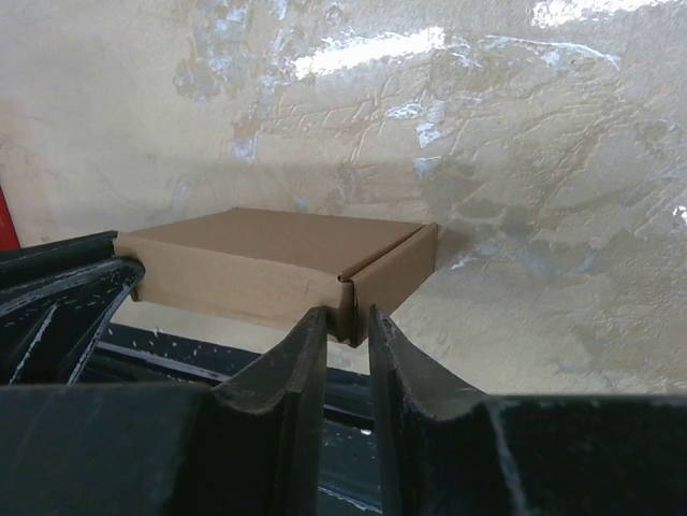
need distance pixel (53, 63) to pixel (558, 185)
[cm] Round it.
about 36 centimetres
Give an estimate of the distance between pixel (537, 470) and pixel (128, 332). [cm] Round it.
about 43 centimetres
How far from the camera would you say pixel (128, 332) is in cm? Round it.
about 39 centimetres
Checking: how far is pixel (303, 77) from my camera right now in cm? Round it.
about 21 centimetres
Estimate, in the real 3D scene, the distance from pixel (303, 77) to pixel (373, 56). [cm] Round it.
about 4 centimetres
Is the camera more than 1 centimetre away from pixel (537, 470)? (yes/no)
yes
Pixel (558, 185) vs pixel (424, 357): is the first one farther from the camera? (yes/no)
yes
